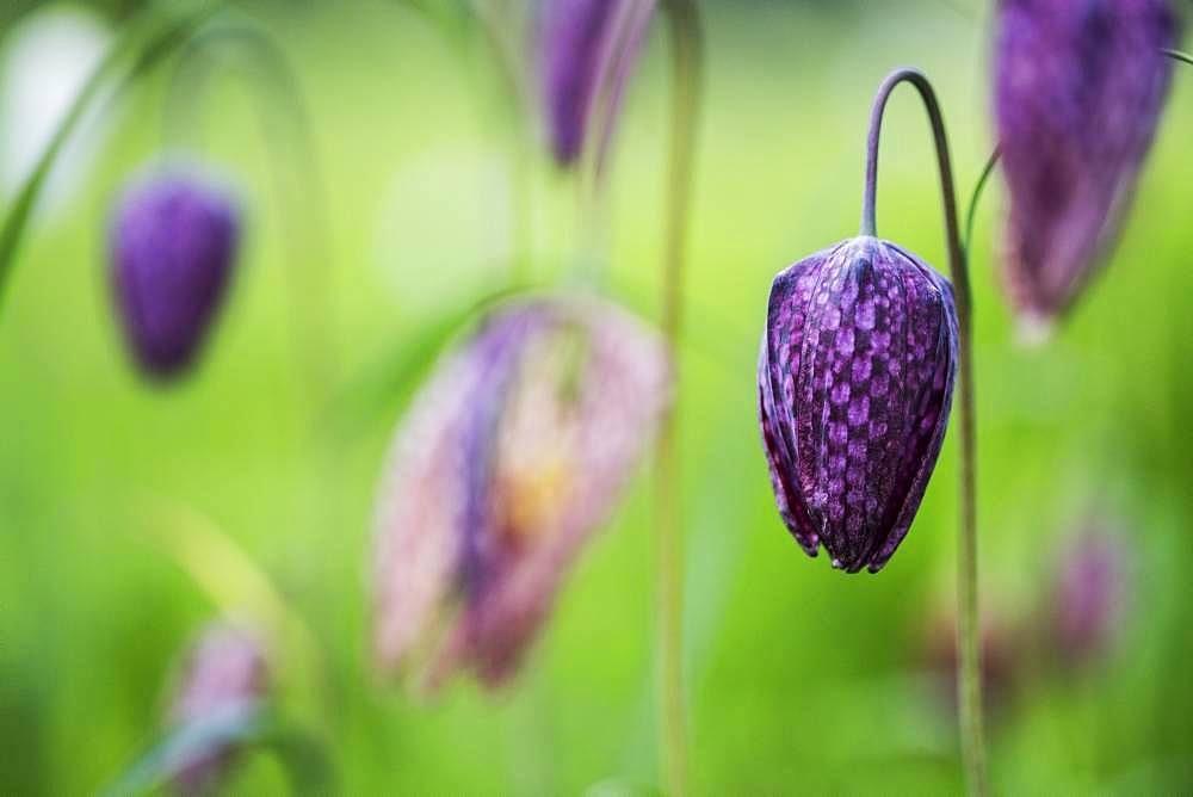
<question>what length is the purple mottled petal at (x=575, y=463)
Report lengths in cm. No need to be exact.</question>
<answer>4</answer>
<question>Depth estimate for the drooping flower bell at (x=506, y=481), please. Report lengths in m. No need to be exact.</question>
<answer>0.22</answer>
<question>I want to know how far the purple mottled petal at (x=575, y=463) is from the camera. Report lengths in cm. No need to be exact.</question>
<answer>22</answer>
